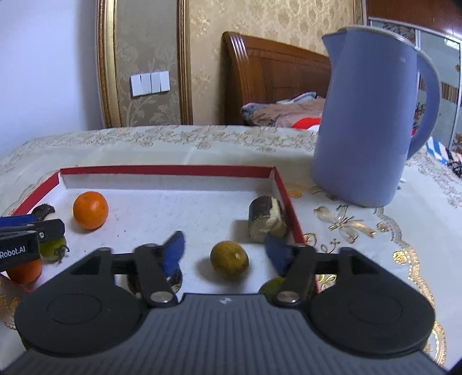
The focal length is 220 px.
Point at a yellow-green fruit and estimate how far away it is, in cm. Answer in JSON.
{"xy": [228, 257], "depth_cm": 14.8}
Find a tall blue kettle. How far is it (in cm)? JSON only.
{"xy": [364, 143], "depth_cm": 21.6}
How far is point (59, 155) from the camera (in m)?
0.389
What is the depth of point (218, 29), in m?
0.901
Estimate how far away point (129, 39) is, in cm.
64.9
